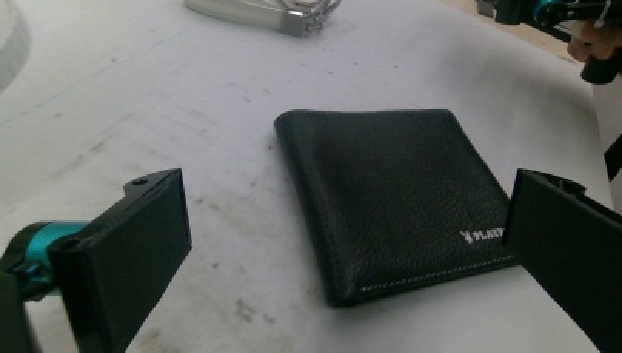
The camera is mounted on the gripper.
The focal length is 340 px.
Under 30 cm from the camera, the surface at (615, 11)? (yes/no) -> yes
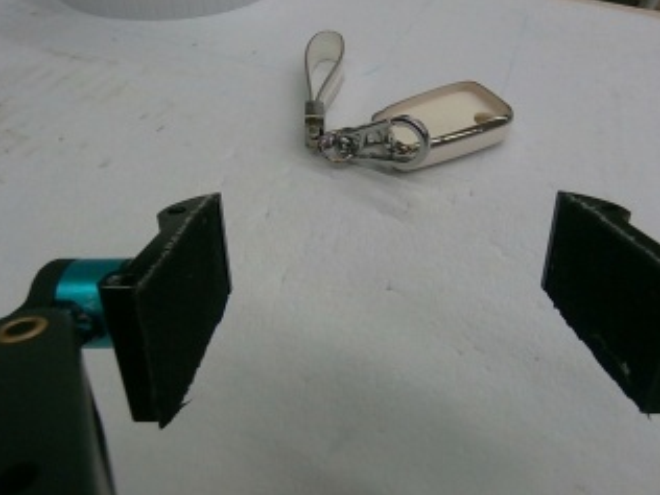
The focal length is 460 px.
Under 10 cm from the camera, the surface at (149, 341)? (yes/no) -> yes
